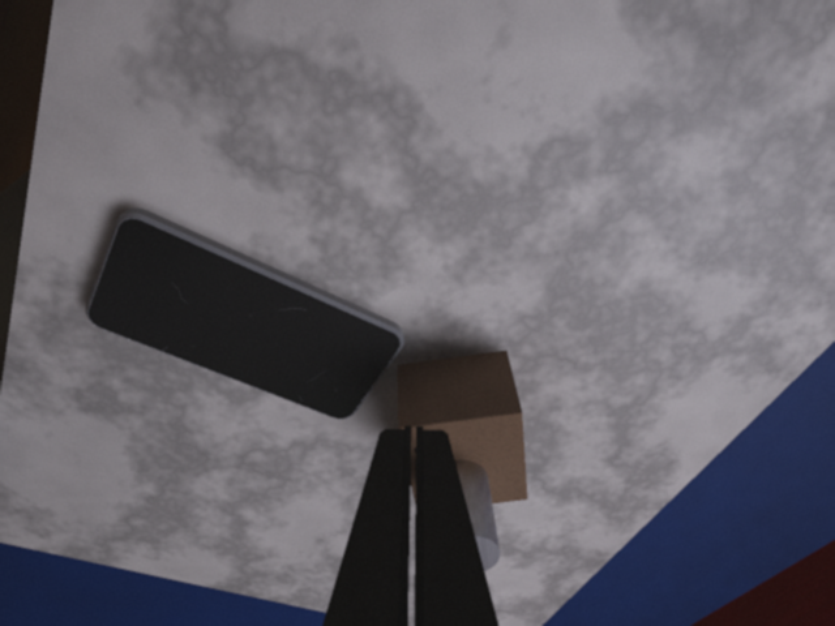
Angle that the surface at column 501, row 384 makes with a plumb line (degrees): 0
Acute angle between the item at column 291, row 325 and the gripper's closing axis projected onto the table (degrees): 30
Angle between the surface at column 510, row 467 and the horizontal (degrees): 0
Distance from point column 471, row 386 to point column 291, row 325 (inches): 3.7
